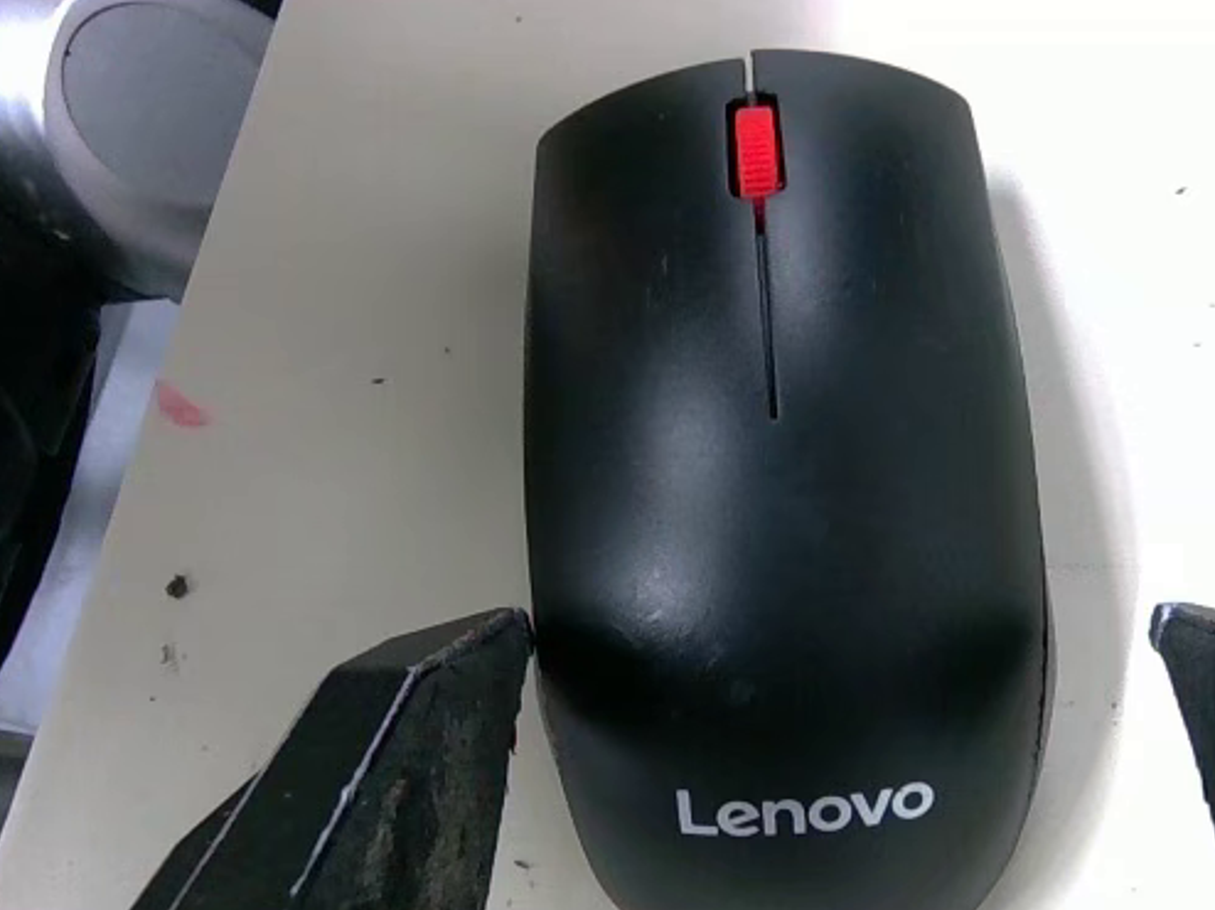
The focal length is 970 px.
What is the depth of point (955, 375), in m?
0.11
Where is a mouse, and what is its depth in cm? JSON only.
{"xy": [785, 552], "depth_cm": 9.9}
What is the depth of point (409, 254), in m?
0.14
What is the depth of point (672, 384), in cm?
10.6
